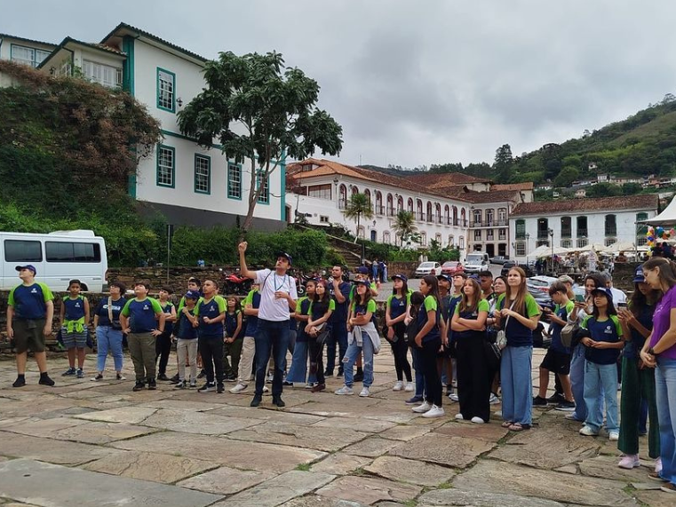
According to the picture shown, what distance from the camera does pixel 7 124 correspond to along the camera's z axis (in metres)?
21.1

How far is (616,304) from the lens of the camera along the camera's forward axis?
7.68 metres

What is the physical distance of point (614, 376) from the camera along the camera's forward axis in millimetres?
5913

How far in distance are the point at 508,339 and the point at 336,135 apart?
22.4 metres

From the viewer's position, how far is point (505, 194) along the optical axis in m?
68.2

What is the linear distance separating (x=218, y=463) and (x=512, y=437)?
2916mm

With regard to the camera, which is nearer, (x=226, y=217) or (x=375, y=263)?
(x=226, y=217)

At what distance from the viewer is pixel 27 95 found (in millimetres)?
21847

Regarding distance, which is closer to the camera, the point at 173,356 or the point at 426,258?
the point at 173,356

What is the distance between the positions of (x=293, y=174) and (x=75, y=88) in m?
33.5

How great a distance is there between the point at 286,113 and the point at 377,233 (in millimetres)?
29260

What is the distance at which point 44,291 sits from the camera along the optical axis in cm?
893

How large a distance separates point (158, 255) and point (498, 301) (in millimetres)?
17301

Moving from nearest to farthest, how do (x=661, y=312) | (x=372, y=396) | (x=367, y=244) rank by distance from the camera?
(x=661, y=312) < (x=372, y=396) < (x=367, y=244)

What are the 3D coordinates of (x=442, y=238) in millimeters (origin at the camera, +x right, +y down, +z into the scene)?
(11330, -1639, 64210)

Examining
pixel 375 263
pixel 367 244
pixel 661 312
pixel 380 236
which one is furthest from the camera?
pixel 380 236

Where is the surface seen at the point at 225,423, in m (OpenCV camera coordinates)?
(-1.22, 1.84, 6.58)

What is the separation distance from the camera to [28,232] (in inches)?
714

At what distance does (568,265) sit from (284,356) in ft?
113

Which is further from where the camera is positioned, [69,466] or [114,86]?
[114,86]

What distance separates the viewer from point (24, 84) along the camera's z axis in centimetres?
2200

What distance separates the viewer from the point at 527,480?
465 centimetres

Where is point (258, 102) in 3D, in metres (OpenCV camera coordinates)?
(-3.39, -6.43, 25.38)
